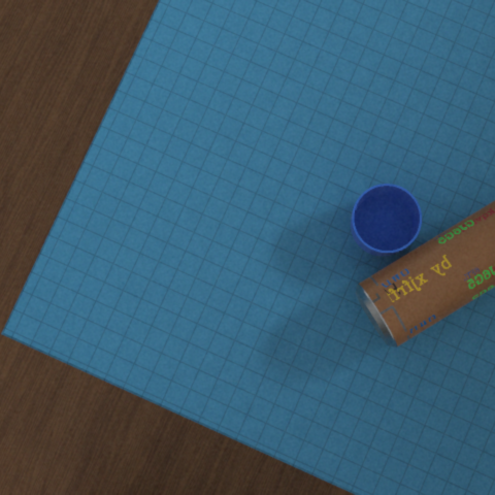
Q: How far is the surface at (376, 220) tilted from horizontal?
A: Approx. 0 deg
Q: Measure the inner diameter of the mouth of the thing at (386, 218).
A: Approx. 0.047 m
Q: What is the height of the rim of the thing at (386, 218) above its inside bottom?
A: Approx. 0.034 m
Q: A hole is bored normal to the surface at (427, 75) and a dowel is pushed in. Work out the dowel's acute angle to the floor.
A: Approx. 90 deg
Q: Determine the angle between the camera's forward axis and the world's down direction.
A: Approx. 7 deg
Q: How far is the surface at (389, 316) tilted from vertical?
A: Approx. 81 deg
